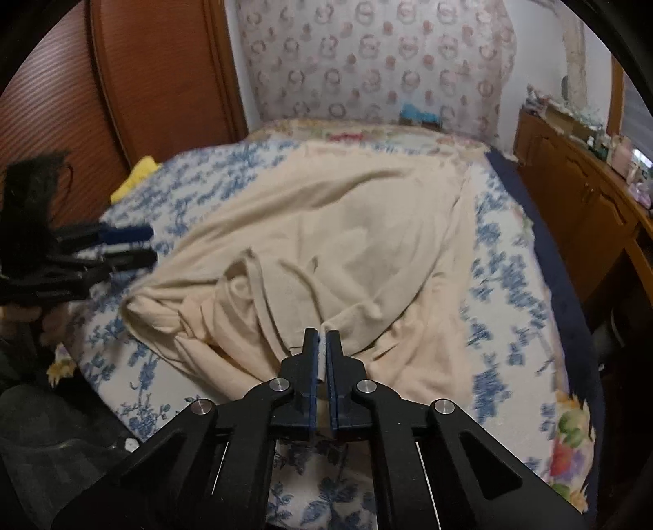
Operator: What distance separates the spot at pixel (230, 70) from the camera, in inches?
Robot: 62.9 in
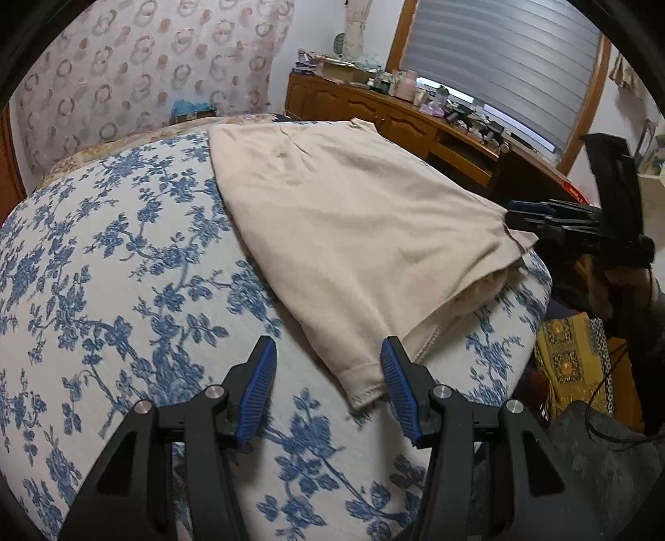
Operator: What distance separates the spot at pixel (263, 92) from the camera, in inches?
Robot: 66.9 in
